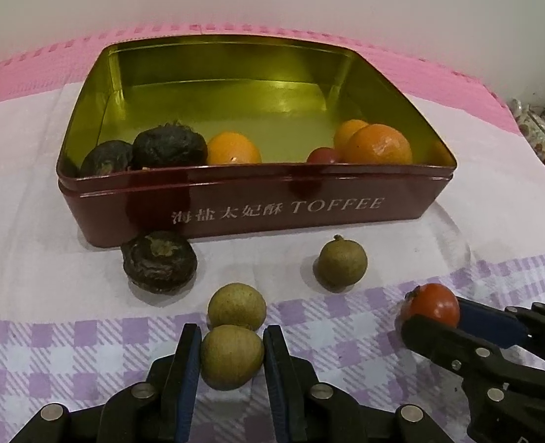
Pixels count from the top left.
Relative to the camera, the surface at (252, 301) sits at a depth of 12.1cm.
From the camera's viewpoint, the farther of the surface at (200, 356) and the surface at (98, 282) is the surface at (98, 282).
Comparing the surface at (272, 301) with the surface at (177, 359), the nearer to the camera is the surface at (177, 359).
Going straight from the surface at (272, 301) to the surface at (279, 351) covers 5.0cm.
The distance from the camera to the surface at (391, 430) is 6.2cm.
